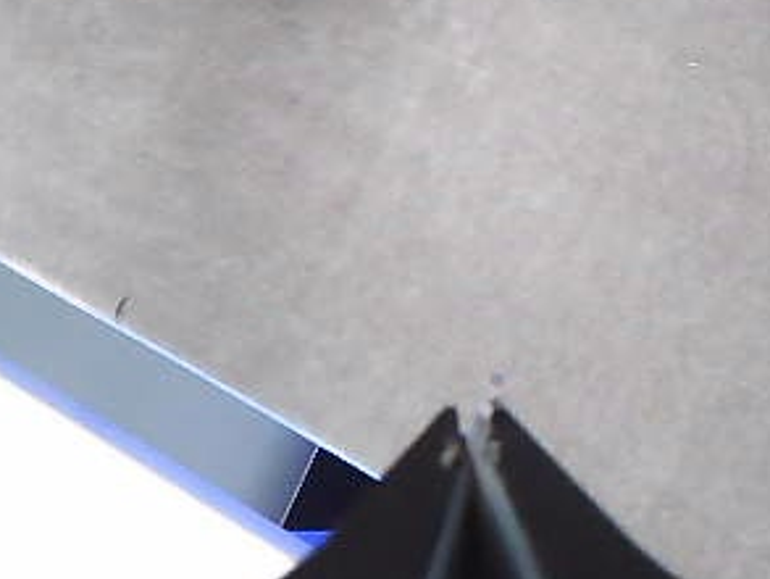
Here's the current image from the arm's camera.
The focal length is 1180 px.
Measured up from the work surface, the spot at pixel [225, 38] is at 0.0 centimeters.
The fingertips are 26.9 centimeters off the work surface.
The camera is 38.7 centimeters above the work surface.
